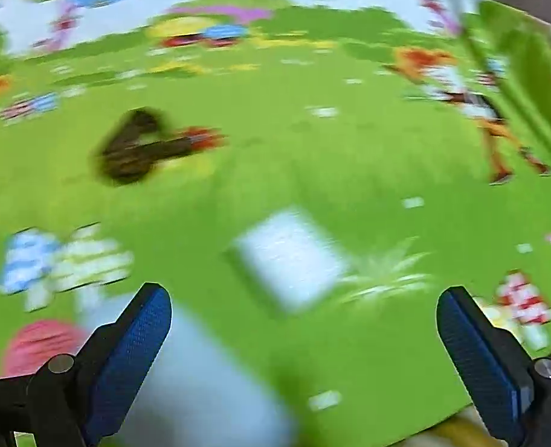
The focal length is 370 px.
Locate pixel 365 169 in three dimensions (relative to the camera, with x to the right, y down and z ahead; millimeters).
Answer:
(77, -46, 313)

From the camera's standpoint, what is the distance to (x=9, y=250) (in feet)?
0.733

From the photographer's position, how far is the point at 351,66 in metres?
0.412

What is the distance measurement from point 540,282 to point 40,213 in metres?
0.417

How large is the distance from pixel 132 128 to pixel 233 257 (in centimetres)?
14.9

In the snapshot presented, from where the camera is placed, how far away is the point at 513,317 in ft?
0.807

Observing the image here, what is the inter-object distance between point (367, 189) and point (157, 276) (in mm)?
178

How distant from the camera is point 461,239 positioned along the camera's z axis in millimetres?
284

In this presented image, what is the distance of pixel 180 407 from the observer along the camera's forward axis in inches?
6.29

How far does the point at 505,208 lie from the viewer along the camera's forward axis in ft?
1.022

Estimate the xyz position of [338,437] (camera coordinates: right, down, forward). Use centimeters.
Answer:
(3.4, 12.7, 19.2)

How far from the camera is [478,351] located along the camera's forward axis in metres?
0.081

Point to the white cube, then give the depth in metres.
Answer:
[289,259], 0.225 metres

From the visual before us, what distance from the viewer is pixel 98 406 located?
0.070m

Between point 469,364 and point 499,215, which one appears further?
point 499,215

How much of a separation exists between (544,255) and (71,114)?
1.532ft

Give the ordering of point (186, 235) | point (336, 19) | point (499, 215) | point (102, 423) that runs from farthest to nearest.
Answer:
point (336, 19) → point (499, 215) → point (186, 235) → point (102, 423)

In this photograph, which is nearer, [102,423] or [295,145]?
[102,423]
